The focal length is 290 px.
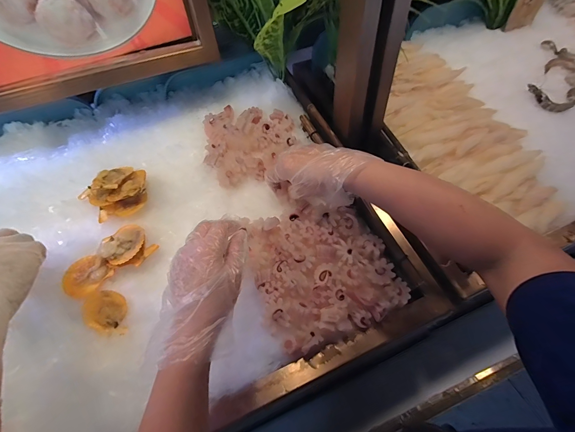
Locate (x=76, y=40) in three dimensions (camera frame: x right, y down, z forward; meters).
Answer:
(-0.303, -0.251, 0.413)

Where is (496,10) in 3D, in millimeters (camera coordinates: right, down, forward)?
(482, -473, 667)

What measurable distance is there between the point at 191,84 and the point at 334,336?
1.717 ft

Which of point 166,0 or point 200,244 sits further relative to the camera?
point 166,0

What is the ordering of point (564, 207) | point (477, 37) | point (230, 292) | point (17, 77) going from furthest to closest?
point (477, 37) > point (564, 207) > point (17, 77) > point (230, 292)

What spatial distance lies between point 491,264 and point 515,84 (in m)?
0.56

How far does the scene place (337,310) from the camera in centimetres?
38.1

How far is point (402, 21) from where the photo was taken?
1.155ft

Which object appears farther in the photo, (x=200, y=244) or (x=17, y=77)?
(x=17, y=77)

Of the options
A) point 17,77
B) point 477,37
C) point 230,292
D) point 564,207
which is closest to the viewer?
point 230,292

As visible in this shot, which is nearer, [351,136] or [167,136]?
[351,136]

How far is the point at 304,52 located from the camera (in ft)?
2.23

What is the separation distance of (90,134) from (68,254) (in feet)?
0.76

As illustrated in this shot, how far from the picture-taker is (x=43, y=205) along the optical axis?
45.7cm

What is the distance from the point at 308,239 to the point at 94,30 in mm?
433

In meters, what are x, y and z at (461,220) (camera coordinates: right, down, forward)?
(0.183, 0.005, 0.305)

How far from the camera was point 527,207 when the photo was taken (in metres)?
0.50

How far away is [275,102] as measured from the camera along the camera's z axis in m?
0.56

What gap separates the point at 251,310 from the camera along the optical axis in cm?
41.1

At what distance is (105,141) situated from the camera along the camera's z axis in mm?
519

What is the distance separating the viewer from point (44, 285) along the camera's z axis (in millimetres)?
400

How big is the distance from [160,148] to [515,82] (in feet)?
2.48

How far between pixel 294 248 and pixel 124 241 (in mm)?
244
